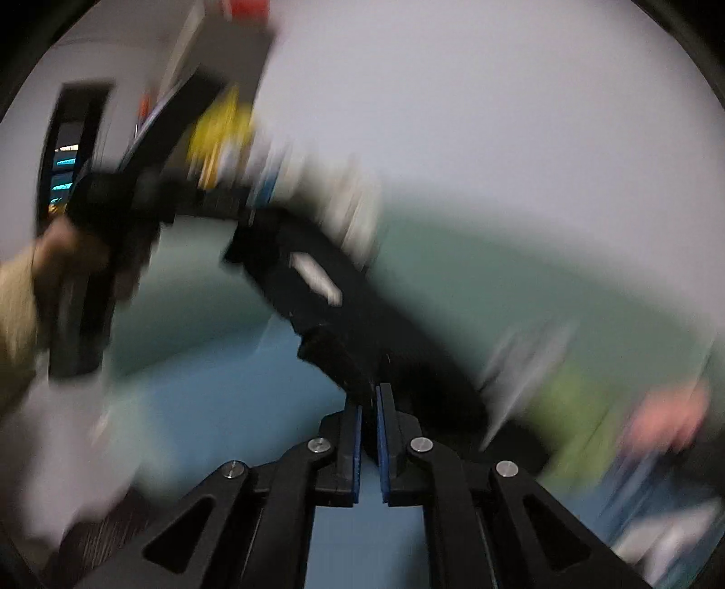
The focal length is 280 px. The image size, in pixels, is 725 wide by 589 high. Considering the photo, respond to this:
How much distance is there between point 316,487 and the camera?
6.8cm

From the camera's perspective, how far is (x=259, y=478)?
0.068 metres

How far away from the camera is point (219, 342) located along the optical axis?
488 millimetres

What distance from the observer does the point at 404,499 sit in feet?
0.221

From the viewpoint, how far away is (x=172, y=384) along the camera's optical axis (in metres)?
0.357

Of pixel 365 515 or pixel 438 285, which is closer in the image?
pixel 365 515

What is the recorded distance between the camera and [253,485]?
6.5cm

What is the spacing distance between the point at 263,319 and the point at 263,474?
1.814ft

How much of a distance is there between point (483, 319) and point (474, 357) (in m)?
0.080

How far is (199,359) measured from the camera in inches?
16.84

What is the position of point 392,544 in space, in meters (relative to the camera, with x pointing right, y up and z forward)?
(0.030, -0.249, 0.218)

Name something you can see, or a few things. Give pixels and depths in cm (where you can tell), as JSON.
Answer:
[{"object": "black garment", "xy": [344, 312]}, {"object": "white label", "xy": [317, 276], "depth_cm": 19.6}]

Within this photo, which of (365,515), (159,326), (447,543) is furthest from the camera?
(159,326)

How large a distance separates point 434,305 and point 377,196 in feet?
0.868

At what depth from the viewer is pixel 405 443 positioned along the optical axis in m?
0.083

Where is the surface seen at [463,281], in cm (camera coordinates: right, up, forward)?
(18.9, 5.5, 50.5)

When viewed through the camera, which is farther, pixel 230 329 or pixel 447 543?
pixel 230 329

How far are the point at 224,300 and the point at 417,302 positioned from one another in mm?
389
